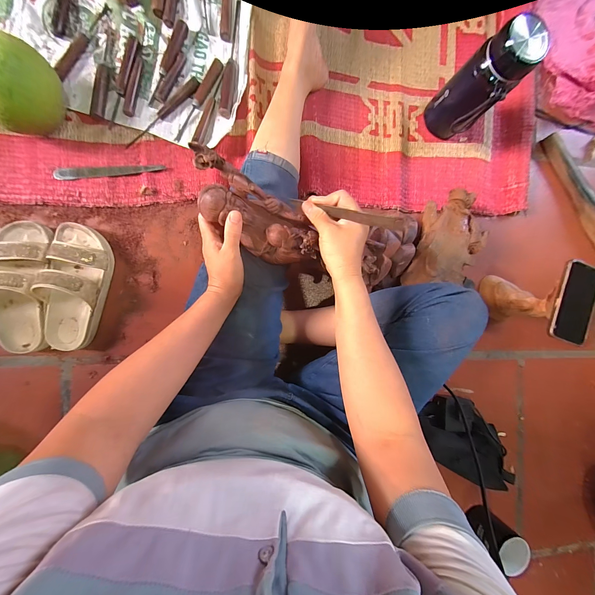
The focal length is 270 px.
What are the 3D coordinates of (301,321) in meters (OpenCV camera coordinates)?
(0.008, 0.047, 0.514)

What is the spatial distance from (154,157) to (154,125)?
62 millimetres

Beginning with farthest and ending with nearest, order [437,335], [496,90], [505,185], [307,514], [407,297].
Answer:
1. [505,185]
2. [496,90]
3. [407,297]
4. [437,335]
5. [307,514]

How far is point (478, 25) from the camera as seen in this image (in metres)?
0.640

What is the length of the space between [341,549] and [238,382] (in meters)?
0.233

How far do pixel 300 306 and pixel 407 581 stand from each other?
0.438 m

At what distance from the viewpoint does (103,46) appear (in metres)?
0.520

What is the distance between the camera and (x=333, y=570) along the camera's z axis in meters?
0.183

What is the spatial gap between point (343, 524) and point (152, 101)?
729 millimetres

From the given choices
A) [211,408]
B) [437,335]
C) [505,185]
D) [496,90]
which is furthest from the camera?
[505,185]

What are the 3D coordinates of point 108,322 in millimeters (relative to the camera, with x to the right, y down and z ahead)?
(-369, 49, 526)

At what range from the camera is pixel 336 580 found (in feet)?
0.583

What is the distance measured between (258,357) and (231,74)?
1.854 ft

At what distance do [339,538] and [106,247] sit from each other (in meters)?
0.584

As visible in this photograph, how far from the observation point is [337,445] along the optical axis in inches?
14.15

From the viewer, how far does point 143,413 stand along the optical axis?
29.8 centimetres

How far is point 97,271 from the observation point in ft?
1.646

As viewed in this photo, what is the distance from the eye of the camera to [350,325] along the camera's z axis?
0.339m

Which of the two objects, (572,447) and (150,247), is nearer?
(150,247)

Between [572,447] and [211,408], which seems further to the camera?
[572,447]

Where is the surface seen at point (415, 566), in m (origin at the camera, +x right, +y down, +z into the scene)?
(0.085, 0.194, 0.191)

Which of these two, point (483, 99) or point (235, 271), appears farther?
point (483, 99)

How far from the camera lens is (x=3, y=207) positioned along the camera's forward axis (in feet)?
1.631
